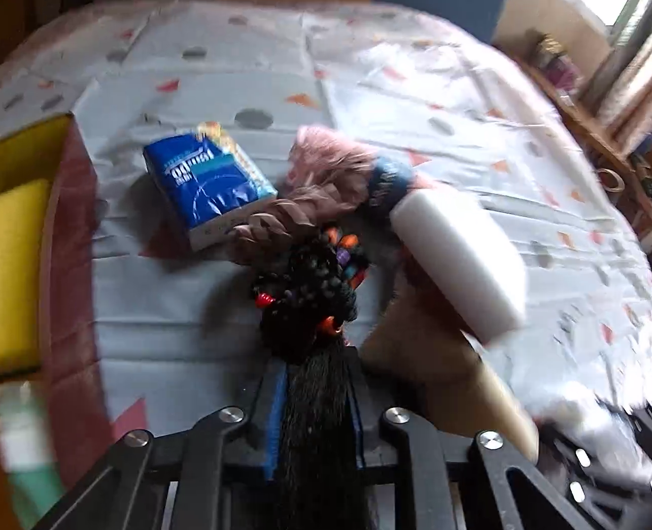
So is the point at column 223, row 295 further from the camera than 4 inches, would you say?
Yep
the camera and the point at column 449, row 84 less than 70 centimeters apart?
Yep
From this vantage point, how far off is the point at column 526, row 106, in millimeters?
369 millimeters
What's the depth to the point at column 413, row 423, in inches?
2.8 inches
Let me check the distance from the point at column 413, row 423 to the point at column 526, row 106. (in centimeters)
51.0 centimeters
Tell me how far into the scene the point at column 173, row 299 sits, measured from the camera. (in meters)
0.139 meters
